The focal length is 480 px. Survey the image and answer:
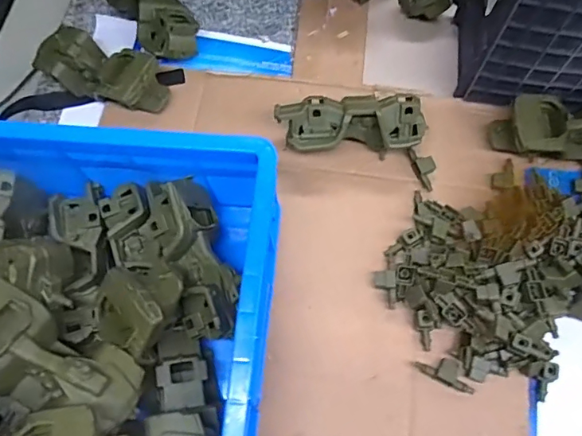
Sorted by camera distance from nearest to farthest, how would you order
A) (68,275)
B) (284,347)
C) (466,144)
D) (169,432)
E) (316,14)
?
1. (169,432)
2. (68,275)
3. (284,347)
4. (466,144)
5. (316,14)

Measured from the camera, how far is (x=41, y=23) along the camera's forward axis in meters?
0.93

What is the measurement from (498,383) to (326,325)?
204mm

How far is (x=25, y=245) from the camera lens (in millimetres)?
462

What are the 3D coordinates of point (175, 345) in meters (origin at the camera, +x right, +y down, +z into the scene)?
(-0.122, 0.135, 0.507)

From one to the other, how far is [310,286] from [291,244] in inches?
2.45

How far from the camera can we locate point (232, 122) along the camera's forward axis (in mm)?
691

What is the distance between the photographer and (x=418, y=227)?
0.59 m

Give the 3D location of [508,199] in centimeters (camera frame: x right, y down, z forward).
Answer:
(27.7, -2.4, 60.6)

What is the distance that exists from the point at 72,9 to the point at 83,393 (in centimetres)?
61.0

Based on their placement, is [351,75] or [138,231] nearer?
[138,231]

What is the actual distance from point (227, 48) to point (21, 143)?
32.6 centimetres

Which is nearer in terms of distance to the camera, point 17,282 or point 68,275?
point 17,282

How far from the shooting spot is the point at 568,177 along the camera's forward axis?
24.54 inches

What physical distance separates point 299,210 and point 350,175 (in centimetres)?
8.3

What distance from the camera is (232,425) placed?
0.40 m

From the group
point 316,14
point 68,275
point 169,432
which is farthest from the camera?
point 316,14

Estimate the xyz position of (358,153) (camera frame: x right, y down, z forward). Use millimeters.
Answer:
(92, -88, 651)

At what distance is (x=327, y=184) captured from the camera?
626mm

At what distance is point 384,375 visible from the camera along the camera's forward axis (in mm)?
527

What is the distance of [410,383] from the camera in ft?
1.74

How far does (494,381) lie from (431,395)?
0.242 feet

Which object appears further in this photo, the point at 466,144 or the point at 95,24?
the point at 95,24
